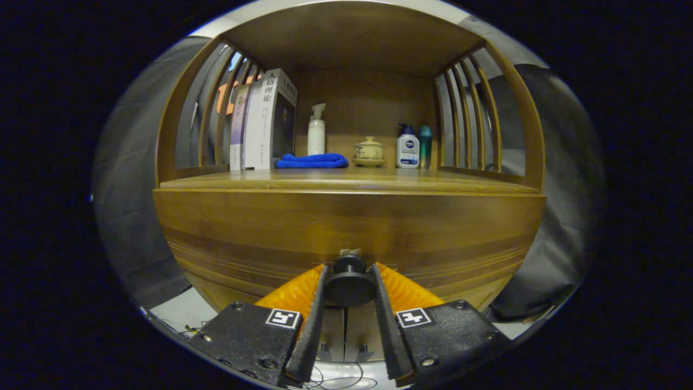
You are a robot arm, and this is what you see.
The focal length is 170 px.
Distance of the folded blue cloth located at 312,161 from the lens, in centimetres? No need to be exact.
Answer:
About 33 centimeters.
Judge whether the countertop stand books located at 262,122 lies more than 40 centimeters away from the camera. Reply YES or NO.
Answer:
NO.
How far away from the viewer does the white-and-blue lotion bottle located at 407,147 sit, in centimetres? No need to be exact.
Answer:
Depth: 43 centimeters.
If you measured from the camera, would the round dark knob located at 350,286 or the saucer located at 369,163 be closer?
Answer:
The round dark knob is the nearer one.
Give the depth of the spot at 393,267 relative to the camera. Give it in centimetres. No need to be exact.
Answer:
Maybe 14 centimeters.
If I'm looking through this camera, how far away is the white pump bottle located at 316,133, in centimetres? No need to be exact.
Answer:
41 centimeters.
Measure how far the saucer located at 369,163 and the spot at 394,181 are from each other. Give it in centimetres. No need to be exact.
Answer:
They're about 28 centimeters apart.
